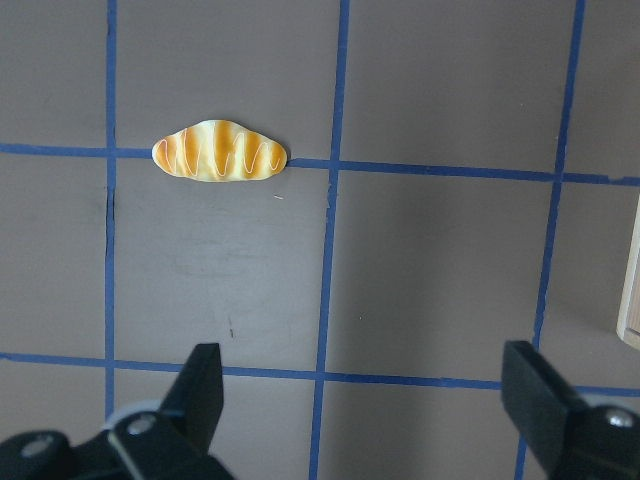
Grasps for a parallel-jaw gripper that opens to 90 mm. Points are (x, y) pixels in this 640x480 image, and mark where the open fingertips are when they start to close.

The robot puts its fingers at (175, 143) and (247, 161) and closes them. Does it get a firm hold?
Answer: No

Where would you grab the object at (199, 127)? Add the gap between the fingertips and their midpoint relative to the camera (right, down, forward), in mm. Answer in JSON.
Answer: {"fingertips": [[221, 110], [224, 192]], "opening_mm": 77, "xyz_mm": [-100, -82, 443]}

